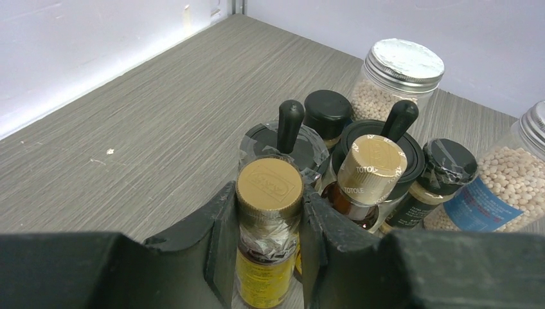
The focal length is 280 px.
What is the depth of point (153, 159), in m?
0.308
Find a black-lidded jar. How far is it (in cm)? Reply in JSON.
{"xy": [449, 173], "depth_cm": 19.8}
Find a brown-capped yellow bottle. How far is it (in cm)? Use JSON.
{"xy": [269, 181], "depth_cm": 12.0}
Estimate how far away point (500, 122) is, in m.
0.418
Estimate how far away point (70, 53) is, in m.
0.352
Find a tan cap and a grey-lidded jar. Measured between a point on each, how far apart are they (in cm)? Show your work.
Tan cap: at (373, 167), depth ≈ 13.2 cm
Grey-lidded jar: at (402, 72), depth ≈ 19.7 cm
Difference across the image ≈ 7.9 cm
Depth difference = 19.7 - 13.2 = 6.5 cm
Total distance = √(difference across the image² + depth difference²) = √(7.9² + 6.5²) = 10.2 cm
